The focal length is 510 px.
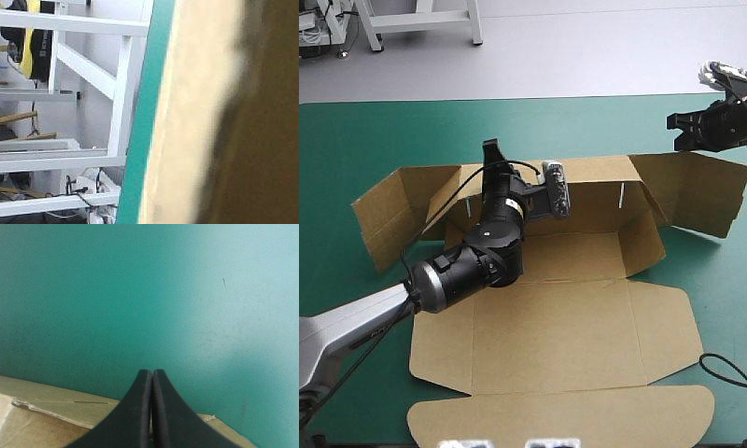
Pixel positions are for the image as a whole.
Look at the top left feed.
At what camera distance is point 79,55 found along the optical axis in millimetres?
3080

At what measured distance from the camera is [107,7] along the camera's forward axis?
2.990 m

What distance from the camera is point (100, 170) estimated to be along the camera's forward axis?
9.172ft

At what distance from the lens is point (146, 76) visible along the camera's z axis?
0.527 m

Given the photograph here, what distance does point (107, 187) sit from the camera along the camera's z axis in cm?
266.8

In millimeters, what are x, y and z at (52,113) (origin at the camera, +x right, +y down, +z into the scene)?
(-768, 17, 4033)

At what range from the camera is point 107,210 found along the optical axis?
101.94 inches

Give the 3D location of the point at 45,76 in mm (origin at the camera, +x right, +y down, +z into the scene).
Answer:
(-774, -271, 3837)

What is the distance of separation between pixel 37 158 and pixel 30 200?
215 millimetres

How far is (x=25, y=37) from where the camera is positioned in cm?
381.0

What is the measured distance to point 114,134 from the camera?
2.524m

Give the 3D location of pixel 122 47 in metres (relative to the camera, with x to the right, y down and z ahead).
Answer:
(-0.127, -0.309, 2.434)

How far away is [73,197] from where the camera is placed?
8.110ft
